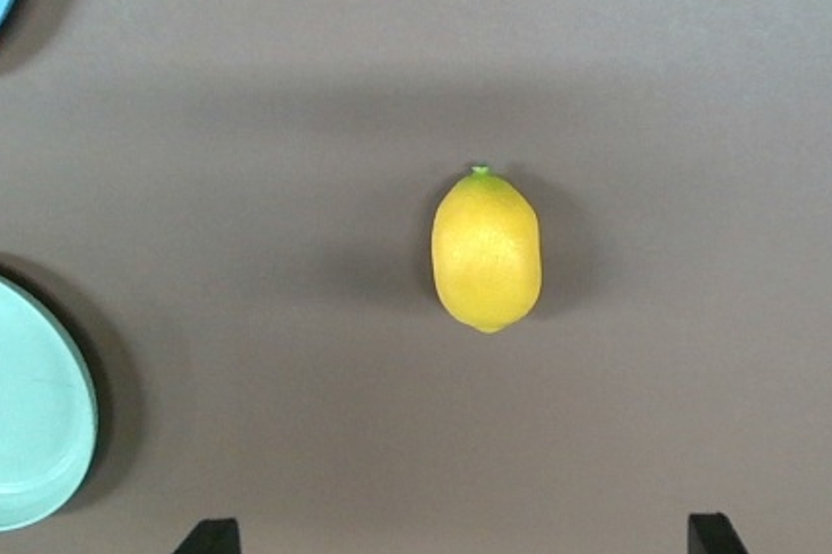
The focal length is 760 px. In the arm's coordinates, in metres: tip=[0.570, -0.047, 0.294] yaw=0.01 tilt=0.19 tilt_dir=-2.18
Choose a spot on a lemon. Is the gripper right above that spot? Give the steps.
Lemon: at (487, 266)
Spot straight below the gripper: (547, 217)
Error right in the picture ≈ -0.028 m
Error up in the picture ≈ -0.014 m
Picture right, in the arm's axes = (cos(yaw), sin(yaw)) = (cos(0.01), sin(0.01)) = (1.000, 0.010)
Picture up, in the arm's axes = (-sin(yaw), cos(yaw)) = (-0.010, 1.000)
Move = error right × picture right + error up × picture up = -0.028 × (1.000, 0.010) + (-0.014) × (-0.010, 1.000) = (-0.028, -0.014) m
New position = tip + move = (0.570, -0.047) + (-0.028, -0.014) = (0.542, -0.061) m
Length of the move = √((-0.028)² + (-0.014)²) = 0.031 m
Lined up (within 0.02 m)? 0.031 ≥ 0.02, so no
